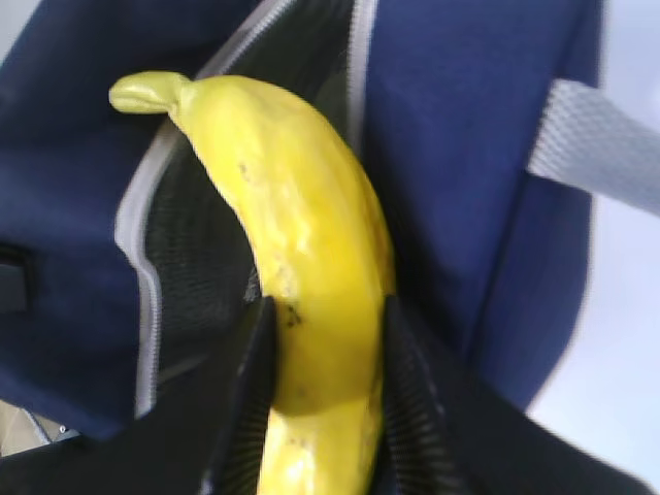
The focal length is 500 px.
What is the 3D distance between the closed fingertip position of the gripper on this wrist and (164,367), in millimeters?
70

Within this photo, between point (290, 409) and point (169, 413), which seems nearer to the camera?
point (169, 413)

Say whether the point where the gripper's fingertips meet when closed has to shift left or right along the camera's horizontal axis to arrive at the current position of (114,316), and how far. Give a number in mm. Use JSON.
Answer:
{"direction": "left", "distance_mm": 70}

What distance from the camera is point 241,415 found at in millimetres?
79

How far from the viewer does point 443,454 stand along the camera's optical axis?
0.065m

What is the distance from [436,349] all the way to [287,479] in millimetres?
43

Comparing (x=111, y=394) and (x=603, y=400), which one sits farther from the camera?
(x=603, y=400)

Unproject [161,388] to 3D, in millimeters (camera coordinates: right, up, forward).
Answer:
(-55, -51, 163)

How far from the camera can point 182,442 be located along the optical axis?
66mm

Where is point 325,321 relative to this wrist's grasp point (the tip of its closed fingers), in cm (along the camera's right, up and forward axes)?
(0.0, 0.7, -1.8)

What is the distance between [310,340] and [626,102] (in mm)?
255

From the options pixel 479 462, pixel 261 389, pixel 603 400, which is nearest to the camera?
pixel 479 462

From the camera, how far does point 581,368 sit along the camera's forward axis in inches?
11.00

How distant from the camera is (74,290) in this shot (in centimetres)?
16.2

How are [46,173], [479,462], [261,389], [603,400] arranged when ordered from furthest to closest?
1. [603,400]
2. [46,173]
3. [261,389]
4. [479,462]

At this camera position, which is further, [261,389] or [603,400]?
[603,400]

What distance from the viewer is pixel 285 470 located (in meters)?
0.106

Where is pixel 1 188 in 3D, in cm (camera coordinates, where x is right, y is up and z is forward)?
(-9.6, 1.2, 14.8)

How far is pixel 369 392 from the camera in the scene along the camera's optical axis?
10.4 cm

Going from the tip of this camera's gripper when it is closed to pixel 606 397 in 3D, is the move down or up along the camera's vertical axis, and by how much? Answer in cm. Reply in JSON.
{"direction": "down", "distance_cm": 6.5}

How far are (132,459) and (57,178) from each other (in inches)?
4.49

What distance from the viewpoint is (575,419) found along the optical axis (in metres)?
0.279

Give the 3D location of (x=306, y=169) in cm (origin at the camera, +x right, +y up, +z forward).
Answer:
(-0.6, 1.3, 10.8)

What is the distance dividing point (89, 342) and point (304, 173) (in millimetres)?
107

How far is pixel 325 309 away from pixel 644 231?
234 millimetres

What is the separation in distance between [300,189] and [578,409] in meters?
0.247

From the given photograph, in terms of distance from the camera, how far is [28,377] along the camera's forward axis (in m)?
0.161
